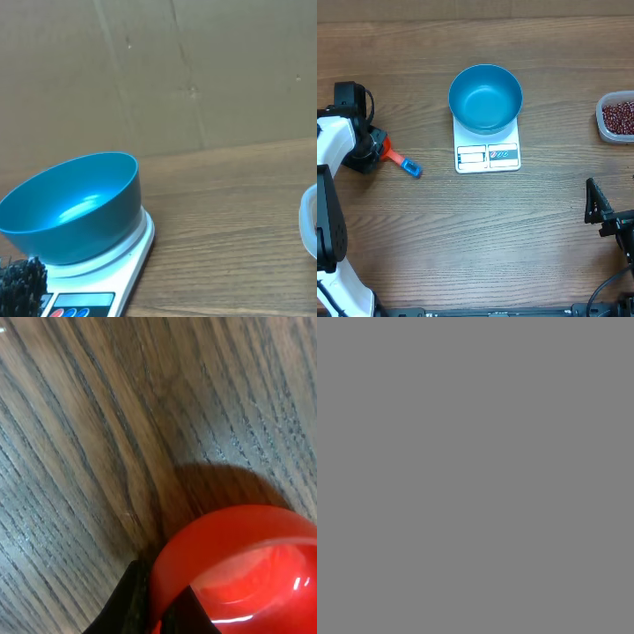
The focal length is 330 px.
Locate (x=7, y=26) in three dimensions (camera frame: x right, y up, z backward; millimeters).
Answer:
(-286, 254, -679)

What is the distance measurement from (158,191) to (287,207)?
0.216 m

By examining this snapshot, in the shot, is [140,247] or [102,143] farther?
[102,143]

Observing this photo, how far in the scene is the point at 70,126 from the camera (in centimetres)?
73.5

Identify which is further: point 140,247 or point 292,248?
point 140,247

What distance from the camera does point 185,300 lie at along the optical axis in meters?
0.327

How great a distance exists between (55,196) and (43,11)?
0.374 metres

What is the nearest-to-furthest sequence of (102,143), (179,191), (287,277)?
1. (287,277)
2. (179,191)
3. (102,143)

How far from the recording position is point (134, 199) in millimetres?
377

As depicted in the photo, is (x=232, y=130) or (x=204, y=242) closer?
(x=204, y=242)

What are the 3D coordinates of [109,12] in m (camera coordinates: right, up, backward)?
(-0.083, 0.259, -0.600)

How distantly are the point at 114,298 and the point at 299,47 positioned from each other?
0.460m

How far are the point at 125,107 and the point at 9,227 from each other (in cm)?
34.6

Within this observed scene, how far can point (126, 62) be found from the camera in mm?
630

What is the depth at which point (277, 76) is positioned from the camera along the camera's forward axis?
0.547 m

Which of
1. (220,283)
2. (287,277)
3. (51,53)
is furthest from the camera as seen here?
(51,53)

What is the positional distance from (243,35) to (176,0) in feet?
0.417

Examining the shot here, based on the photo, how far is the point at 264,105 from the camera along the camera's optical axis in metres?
0.576

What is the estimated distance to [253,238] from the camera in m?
0.376

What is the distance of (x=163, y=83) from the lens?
0.624 meters

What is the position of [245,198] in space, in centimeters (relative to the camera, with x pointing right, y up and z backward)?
(12.4, -5.6, -45.5)

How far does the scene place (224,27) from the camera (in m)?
0.544

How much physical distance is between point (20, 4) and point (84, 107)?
215mm
